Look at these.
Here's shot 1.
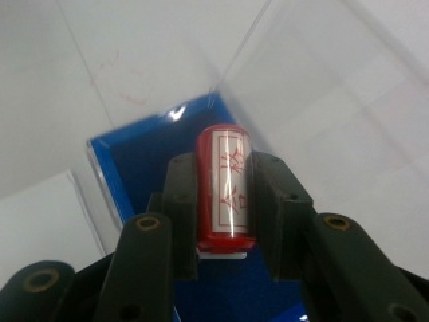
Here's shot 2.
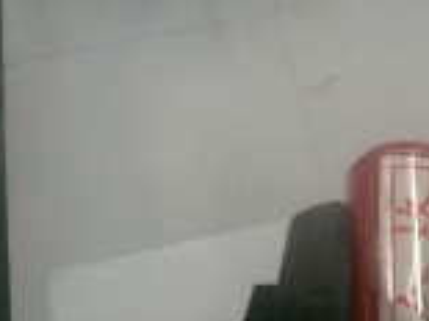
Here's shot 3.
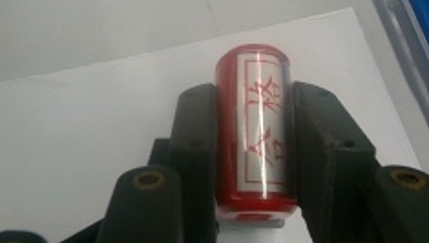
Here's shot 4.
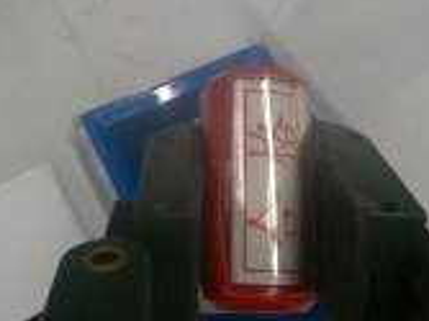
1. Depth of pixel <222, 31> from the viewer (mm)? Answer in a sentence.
It's about 261 mm away.
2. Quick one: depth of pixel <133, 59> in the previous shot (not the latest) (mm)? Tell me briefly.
155 mm.
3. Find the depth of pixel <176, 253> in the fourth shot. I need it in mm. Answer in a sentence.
I'd estimate 77 mm.
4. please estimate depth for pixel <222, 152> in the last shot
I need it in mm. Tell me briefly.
95 mm, roughly.
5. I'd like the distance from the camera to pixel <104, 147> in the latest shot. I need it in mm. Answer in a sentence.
It's 211 mm away.
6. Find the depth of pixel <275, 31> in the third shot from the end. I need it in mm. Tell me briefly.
Estimated at 245 mm.
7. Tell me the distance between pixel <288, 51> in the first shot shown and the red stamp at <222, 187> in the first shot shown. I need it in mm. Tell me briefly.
Best guess: 174 mm.
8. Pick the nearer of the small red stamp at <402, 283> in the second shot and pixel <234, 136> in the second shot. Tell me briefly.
The small red stamp at <402, 283> in the second shot.
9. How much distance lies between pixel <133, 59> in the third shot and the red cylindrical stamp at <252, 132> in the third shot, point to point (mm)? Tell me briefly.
Straight line: 81 mm.
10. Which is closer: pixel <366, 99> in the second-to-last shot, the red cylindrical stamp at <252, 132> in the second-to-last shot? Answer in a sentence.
It looks like the red cylindrical stamp at <252, 132> in the second-to-last shot is nearer.
